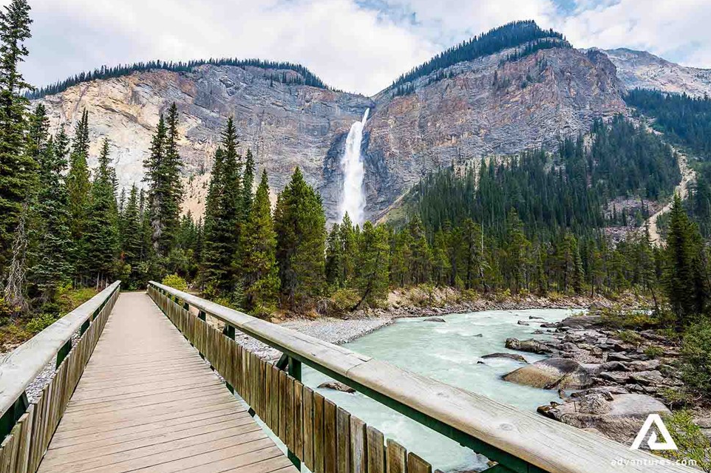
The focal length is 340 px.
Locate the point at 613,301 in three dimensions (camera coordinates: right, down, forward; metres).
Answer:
(38.66, 9.72, 50.33)

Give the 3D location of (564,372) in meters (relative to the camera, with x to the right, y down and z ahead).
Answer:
(7.16, 4.66, 11.51)

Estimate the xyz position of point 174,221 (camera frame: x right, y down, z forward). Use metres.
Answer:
(-17.73, -1.47, 32.85)

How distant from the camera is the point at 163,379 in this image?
16.1ft

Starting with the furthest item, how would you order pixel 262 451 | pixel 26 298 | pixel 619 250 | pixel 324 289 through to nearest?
1. pixel 619 250
2. pixel 324 289
3. pixel 26 298
4. pixel 262 451

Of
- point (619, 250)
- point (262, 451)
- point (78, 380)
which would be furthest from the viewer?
point (619, 250)

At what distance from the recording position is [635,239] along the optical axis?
74.5 metres

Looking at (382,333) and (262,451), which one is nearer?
(262,451)

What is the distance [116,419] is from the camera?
3519 mm

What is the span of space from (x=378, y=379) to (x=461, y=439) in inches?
19.2

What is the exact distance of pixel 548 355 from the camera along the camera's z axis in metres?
15.6

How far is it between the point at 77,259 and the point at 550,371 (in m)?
33.3

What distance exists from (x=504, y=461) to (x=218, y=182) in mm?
26640

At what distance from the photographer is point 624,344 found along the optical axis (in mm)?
17811

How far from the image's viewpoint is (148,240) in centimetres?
3421

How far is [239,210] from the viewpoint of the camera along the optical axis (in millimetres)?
23154

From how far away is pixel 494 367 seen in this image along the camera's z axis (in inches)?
520

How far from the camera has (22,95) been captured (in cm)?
1538

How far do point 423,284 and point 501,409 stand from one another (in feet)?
141

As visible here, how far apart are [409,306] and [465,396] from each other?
116ft

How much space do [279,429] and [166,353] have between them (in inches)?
198

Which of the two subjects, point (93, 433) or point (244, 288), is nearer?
point (93, 433)

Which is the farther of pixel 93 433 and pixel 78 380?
pixel 78 380
